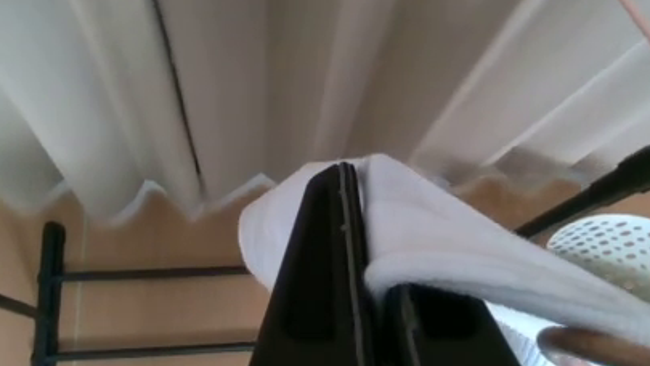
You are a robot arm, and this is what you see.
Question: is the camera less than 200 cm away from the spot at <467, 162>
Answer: Yes

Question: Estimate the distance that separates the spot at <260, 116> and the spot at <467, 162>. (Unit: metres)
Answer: Roughly 0.496 m

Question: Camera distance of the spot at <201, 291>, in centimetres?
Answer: Roughly 116.3 cm

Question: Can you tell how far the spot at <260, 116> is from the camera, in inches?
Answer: Roughly 36.3 in

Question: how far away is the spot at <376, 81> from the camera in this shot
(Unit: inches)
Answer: Roughly 35.2 in

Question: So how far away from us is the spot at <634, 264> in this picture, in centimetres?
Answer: Roughly 112.2 cm

